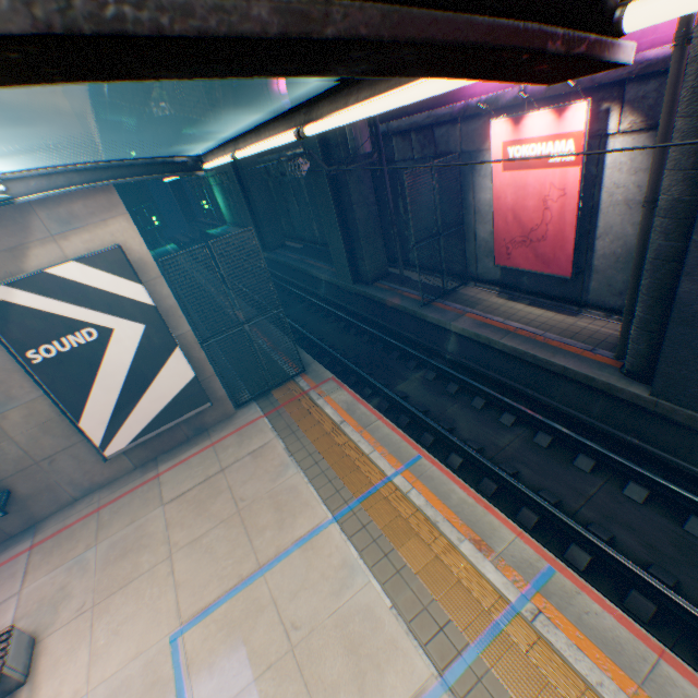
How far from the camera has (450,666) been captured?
4.77m

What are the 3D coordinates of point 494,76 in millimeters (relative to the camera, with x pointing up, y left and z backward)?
(908, -486, -1165)

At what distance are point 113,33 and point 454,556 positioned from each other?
7027 millimetres

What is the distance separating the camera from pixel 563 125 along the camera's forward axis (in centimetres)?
854

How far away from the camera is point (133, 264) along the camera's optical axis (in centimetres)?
808

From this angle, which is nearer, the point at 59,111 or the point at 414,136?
the point at 59,111

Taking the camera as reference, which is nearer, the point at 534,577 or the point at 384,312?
the point at 534,577

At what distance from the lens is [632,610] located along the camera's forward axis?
5730 mm

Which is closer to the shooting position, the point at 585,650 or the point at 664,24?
the point at 585,650

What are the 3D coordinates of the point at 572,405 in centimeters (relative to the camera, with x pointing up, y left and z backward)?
(-149, -591, -924)

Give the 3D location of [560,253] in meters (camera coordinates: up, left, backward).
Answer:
(2.75, -6.08, -10.05)

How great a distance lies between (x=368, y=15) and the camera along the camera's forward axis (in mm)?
696

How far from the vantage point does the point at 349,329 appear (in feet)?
53.3

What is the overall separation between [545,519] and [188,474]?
8.44 metres

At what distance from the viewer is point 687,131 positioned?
567 cm

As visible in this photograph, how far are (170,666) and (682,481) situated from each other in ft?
33.3

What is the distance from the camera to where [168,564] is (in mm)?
7035

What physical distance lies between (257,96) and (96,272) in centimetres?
2757

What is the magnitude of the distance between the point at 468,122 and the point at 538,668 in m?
13.3

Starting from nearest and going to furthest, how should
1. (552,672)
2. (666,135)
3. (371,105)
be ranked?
(371,105) < (552,672) < (666,135)

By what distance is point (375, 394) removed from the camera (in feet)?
39.1

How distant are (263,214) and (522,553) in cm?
2649

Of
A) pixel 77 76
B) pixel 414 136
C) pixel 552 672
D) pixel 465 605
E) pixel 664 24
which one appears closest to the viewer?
pixel 77 76
